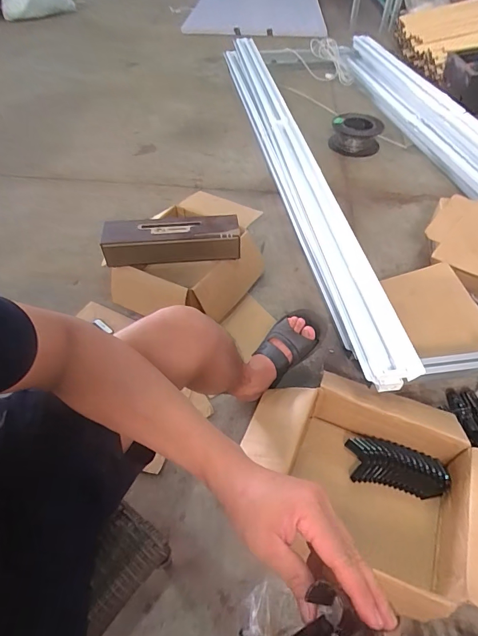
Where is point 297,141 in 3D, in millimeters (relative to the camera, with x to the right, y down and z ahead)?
(243, -732, 1567)

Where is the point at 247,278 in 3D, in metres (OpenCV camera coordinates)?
(0.026, -0.121, 1.162)

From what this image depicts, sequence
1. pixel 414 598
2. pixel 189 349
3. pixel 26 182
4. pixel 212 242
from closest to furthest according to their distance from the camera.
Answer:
pixel 189 349
pixel 414 598
pixel 212 242
pixel 26 182

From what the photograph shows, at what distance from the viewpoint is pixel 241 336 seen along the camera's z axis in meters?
1.124

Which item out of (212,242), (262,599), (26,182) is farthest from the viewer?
(26,182)

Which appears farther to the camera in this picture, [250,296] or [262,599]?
[250,296]

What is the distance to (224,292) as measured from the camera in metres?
1.152

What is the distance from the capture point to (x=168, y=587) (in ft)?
2.308

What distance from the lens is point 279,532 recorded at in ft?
1.060

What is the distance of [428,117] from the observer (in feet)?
5.854

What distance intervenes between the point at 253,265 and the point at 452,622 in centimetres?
92.4

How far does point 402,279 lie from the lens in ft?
3.581

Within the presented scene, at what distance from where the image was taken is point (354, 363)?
1.005 m

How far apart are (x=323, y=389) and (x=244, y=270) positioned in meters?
0.478

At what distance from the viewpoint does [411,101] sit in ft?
6.632

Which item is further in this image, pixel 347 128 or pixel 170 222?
pixel 347 128

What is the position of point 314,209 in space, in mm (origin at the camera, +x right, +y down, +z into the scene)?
(299, -427, 1489)

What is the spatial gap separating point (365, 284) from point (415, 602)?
2.492 feet

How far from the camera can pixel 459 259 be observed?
1.127 metres

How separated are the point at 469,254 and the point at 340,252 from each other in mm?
377

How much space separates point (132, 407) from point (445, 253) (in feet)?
3.576

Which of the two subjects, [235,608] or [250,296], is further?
[250,296]

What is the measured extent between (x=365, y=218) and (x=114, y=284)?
0.970m
